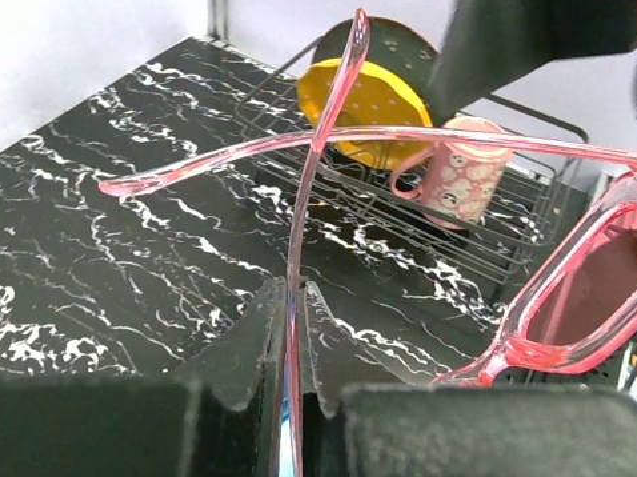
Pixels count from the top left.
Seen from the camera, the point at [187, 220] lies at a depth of 66.8 cm.
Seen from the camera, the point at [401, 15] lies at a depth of 81.7 cm.
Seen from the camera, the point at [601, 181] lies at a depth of 81.2 cm.
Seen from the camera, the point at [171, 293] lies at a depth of 59.5 cm.
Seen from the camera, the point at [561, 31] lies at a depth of 23.4 cm.
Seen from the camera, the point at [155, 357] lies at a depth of 54.2 cm.
